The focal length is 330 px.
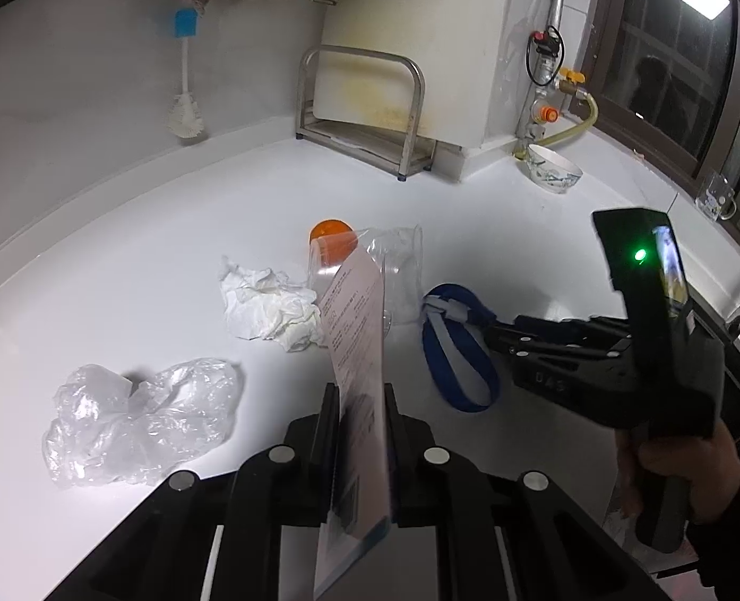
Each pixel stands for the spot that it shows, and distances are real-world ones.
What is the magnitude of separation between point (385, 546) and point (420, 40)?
1.603 feet

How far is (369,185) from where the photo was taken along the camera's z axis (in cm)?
40.3

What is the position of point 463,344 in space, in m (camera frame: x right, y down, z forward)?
(0.072, 0.034, 0.242)

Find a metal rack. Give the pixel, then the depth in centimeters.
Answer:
[412, 129], 36.8 centimeters

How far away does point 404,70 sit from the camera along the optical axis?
33.1cm

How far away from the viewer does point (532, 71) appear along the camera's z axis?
18.01 inches

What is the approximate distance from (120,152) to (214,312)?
274mm

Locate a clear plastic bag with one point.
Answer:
[135, 422]

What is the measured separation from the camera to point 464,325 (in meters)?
0.255

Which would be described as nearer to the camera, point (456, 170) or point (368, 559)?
point (368, 559)

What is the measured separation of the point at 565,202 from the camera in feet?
1.663

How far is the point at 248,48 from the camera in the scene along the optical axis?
327mm

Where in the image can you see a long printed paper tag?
[358,358]

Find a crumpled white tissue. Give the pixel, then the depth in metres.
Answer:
(267, 307), 0.206 metres

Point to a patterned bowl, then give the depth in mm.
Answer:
(552, 169), 475 mm

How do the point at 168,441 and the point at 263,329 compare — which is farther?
the point at 263,329

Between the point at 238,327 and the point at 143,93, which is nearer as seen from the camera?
the point at 238,327

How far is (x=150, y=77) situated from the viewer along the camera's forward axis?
0.832ft

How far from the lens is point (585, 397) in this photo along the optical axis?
0.125 meters

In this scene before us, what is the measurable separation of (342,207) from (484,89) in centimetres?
22.3

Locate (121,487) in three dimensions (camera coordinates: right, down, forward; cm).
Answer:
(-14.7, 11.0, 12.7)

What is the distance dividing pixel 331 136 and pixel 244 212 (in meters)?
0.221

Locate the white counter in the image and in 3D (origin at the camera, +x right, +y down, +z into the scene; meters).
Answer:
(517, 231), at (0.192, -0.090, 0.385)
